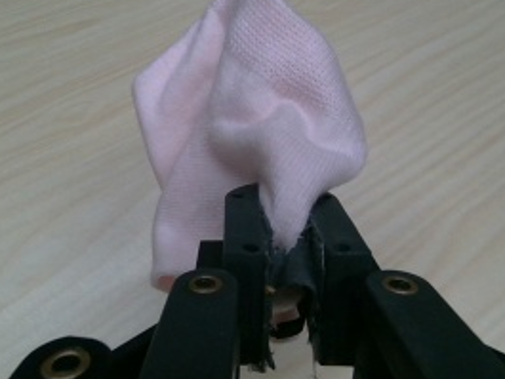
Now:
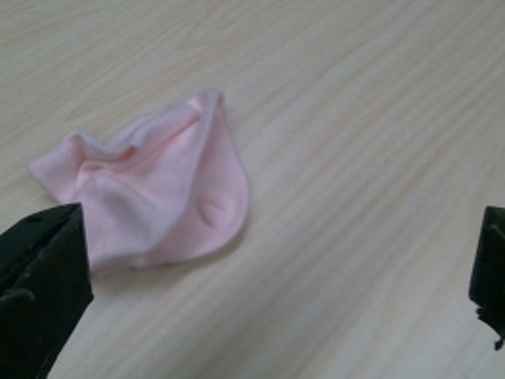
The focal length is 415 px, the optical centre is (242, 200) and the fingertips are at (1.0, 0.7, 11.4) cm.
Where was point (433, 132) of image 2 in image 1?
out of view
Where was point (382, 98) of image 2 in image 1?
[461, 76]
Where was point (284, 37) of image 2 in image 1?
[380, 17]
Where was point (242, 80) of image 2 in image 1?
[340, 46]
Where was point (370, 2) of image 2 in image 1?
out of view
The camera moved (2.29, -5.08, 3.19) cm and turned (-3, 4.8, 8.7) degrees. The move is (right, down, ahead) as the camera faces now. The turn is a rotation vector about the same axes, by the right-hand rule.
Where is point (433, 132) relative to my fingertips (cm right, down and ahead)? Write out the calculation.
In image 1: out of view, so can't triangulate
Depth by eye ≈ 21.6 cm
Right of the camera = (x − centre x) × depth / focal length = (433 − 242) × 21.6 / 415 = 9.9 cm
Down from the camera = (y − centre y) × depth / focal length = (132 − 200) × 21.6 / 415 = -3.5 cm
From the fingertips = (right, down, depth) − fingertips = (9.9, -3.5, 21.6) − (1.0, 0.7, 11.4) = (8.9, -4.2, 10.2) cm
Between the fingers? no
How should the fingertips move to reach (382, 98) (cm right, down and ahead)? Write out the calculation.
In image 1: (461, 76)
Lens distortion: small
Without the rotation = (461, 76) rotated by (3, -4.8, -8.7) degrees = (400, 28)
Shift in y = 28 − 98 = -70 px
Pixels from centre = 28 − 200 = -172 px
Depth = (focal length × move down − pixels from centre × move ahead) / shift = (415 × (-5.08) − (-172) × 3.19) / (-70) = (-2108.2 − (-548.68)) / (-70) = -1559.52 / (-70) = 22.3 cm
Right of the camera = (x − centre x) × depth / focal length = (382 − 242) × 22.3 / 415 = 7.5 cm
Down from the camera = (y − centre y) × depth / focal length = (98 − 200) × 22.3 / 415 = -5.5 cm
From the fingertips = (right, down, depth) − fingertips = (7.5, -5.5, 22.3) − (1.0, 0.7, 11.4) = (6.5, -6.2, 10.9) cm
Between the fingers? no
